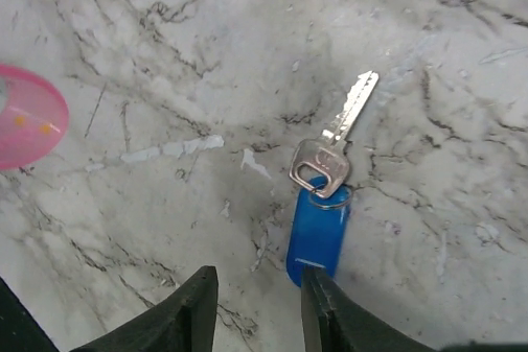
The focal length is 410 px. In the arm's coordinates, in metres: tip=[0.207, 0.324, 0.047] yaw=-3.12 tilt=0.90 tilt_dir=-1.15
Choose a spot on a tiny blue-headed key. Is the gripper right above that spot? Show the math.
Tiny blue-headed key: pixel (321, 218)
Going straight down, the gripper lands at: (291, 261)
Gap right in the image ≈ 0.014 m
Gap up in the image ≈ 0.019 m
Image right, in the arm's axes = (cos(yaw), sin(yaw)) = (cos(-3.12), sin(-3.12)) = (-1.000, -0.022)
Image up, in the arm's axes = (-sin(yaw), cos(yaw)) = (0.022, -1.000)
Move = gap right · image right + gap up · image up = 0.014 · (-1.000, -0.022) + 0.019 · (0.022, -1.000) = (-0.014, -0.019) m
Target = tip + move = (0.207, 0.324) + (-0.014, -0.019) = (0.193, 0.305) m
Distance to move = √((-0.014)² + (-0.019)²) = 0.024 m
Lined up (within 0.02 m)? 0.024 ≥ 0.02, so no
